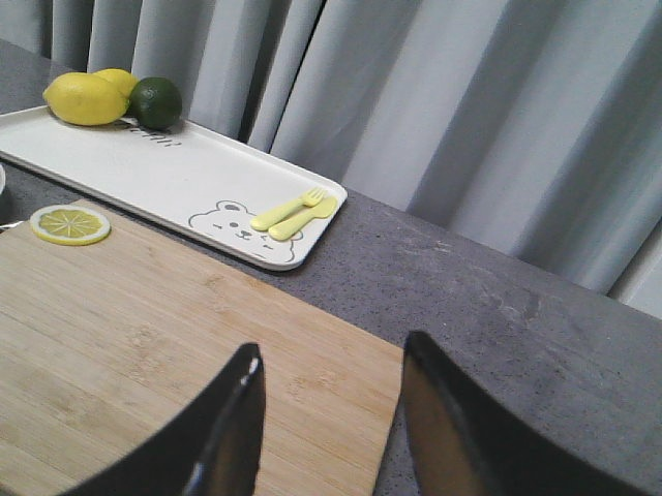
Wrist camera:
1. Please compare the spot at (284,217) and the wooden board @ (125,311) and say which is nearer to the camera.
wooden board @ (125,311)
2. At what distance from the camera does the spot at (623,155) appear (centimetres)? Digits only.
66.8
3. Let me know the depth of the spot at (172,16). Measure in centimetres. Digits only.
75.8
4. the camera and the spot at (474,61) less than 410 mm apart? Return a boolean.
false
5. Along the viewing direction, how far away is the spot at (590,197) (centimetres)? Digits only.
70.2
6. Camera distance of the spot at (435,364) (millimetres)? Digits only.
96
